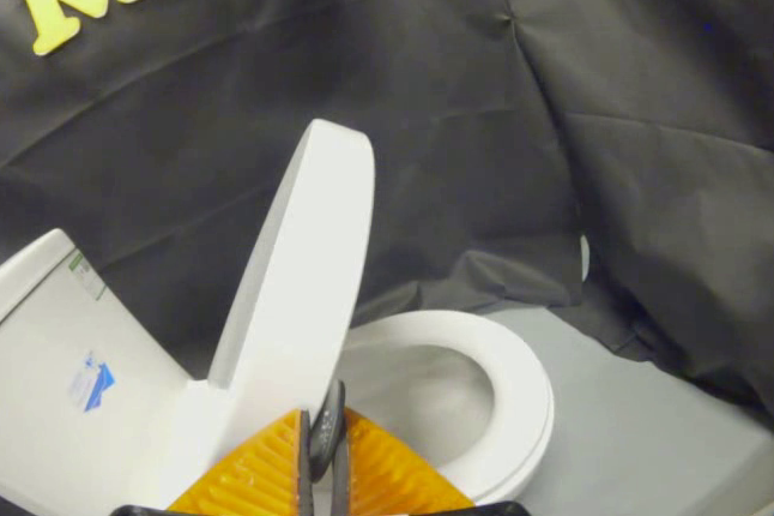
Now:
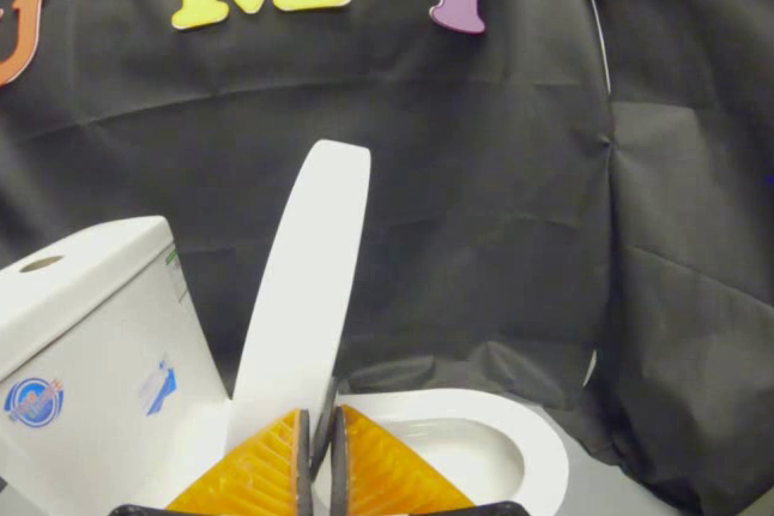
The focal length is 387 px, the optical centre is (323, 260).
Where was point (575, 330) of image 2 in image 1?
[550, 216]
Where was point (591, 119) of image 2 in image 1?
[482, 2]
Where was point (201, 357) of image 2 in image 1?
[144, 346]
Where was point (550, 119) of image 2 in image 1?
[438, 14]
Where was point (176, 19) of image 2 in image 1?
[37, 47]
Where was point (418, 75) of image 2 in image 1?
[287, 13]
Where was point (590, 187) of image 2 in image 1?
[509, 71]
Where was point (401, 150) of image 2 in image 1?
[297, 87]
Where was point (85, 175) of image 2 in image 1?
[20, 212]
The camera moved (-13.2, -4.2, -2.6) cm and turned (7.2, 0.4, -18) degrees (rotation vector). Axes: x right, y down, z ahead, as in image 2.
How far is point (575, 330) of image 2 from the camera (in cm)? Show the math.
Same point in image 1: (550, 216)
Lens distortion: too large to triangulate
Depth by eye ≈ 95.9 cm
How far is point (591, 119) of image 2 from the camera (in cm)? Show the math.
Same point in image 1: (482, 2)
Lens distortion: too large to triangulate
Depth by eye ≈ 70.8 cm
